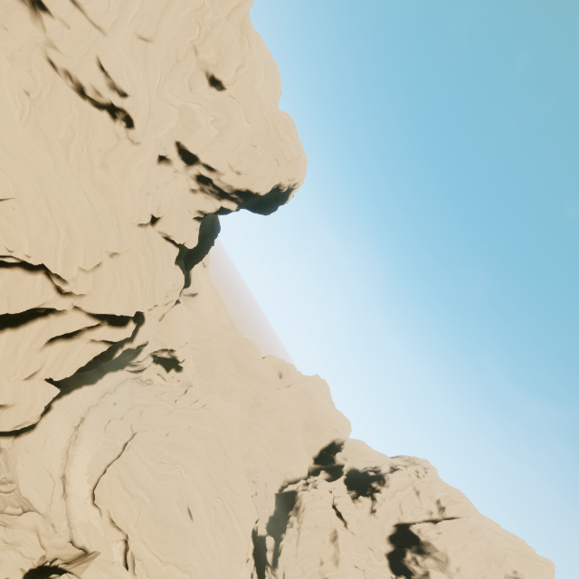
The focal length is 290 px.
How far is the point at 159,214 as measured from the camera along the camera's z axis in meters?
31.2

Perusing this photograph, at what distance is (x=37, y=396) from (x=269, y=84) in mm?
52377

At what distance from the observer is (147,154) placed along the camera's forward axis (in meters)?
28.5

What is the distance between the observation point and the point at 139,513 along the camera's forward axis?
1297 inches

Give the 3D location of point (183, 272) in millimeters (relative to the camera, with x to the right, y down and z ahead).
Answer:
(-17246, -2715, 46969)

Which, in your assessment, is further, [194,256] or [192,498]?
[194,256]

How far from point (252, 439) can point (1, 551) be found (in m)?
56.1

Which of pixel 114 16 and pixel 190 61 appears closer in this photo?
pixel 114 16

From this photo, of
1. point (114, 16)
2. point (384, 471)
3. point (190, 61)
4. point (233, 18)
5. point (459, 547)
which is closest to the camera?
point (114, 16)

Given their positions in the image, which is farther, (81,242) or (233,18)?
(233,18)

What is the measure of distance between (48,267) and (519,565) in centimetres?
8762

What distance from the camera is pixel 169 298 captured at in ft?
142

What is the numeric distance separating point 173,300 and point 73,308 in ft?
64.8

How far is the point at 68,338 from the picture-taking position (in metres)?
27.4

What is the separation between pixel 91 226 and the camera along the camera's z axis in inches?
974

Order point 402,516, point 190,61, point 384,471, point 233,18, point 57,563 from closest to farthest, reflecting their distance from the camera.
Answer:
point 57,563 < point 190,61 < point 233,18 < point 402,516 < point 384,471

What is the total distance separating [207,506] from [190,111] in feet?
158

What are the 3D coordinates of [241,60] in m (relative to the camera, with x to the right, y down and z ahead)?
(-5.62, -26.64, 33.62)

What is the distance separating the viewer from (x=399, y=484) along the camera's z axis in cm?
5528

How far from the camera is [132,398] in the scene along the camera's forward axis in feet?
156

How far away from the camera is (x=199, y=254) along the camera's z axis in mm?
65875

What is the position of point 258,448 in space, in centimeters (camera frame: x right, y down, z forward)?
(-748, 3805, 6938)

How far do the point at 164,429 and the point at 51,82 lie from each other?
137 feet
